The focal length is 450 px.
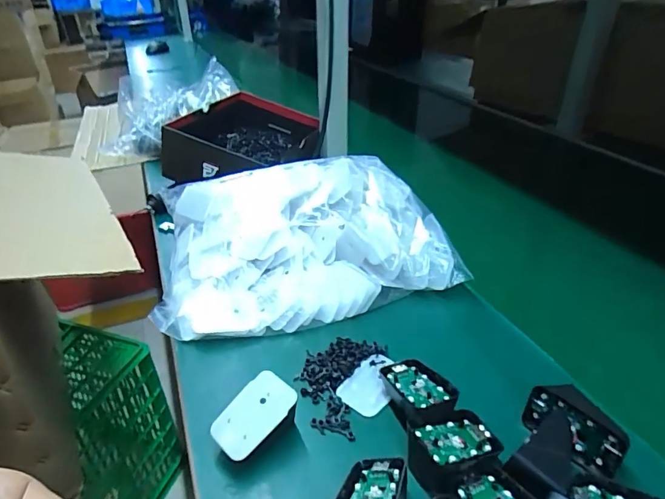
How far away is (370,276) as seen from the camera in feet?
1.712

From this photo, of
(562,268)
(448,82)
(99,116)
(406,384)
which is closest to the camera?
(406,384)

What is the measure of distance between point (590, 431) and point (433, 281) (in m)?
0.215

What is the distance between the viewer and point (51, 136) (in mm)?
2194

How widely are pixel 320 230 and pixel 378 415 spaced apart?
235 millimetres

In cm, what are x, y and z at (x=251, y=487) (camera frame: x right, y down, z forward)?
(-6.4, 18.7, 34.8)

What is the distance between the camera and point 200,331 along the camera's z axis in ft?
1.506

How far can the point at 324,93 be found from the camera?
76.5 cm

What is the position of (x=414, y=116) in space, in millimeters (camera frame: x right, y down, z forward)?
(247, -403, 1380)

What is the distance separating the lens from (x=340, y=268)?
0.537m

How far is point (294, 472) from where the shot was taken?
1.177 feet

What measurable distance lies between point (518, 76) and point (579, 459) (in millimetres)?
929

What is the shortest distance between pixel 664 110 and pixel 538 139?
22.0cm

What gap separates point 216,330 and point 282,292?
86mm

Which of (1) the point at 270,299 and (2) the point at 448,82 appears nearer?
(1) the point at 270,299

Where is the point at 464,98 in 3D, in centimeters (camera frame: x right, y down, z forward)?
(34.2, -39.4, 119.8)

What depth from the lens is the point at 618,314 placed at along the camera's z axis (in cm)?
65.2

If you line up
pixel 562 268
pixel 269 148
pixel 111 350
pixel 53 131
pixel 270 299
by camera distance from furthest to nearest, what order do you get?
pixel 53 131 > pixel 111 350 > pixel 269 148 > pixel 562 268 > pixel 270 299

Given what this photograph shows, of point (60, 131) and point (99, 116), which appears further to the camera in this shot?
point (60, 131)

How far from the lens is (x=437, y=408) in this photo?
0.360 meters

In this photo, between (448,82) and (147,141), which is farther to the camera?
(448,82)

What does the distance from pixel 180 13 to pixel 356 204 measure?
2.451 metres

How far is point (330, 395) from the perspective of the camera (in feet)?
1.358
